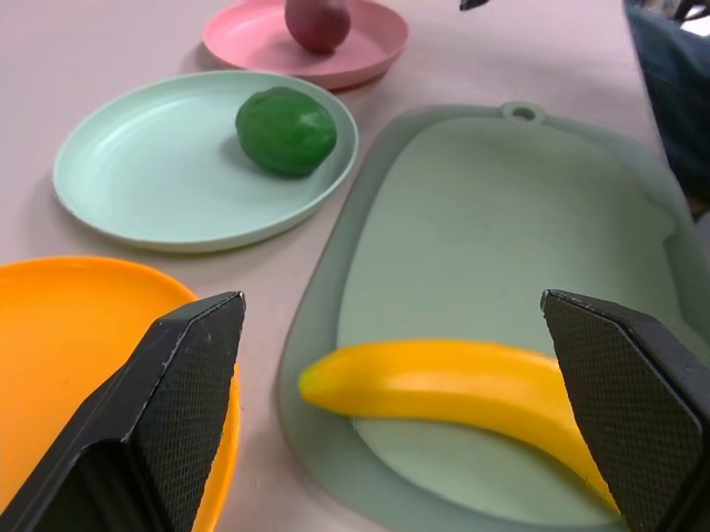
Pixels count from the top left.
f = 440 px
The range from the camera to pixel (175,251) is 0.23 metres.
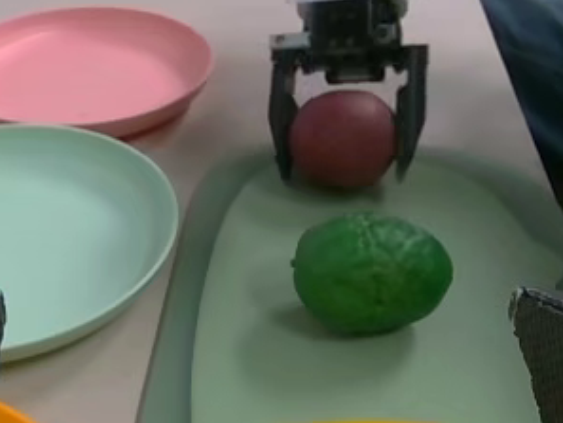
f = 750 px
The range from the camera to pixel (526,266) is 0.39 metres.
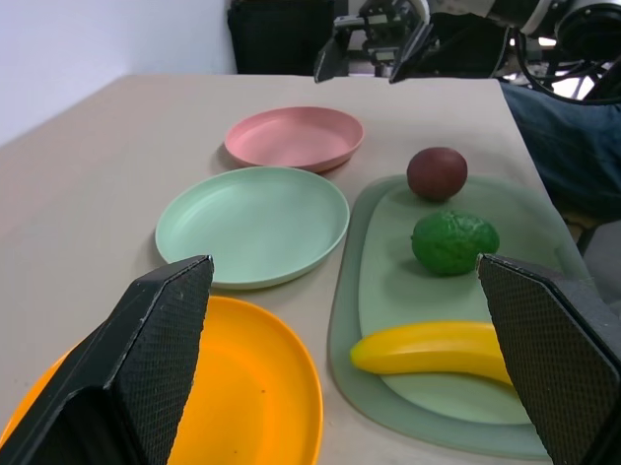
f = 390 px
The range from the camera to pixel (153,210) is 0.44 metres.
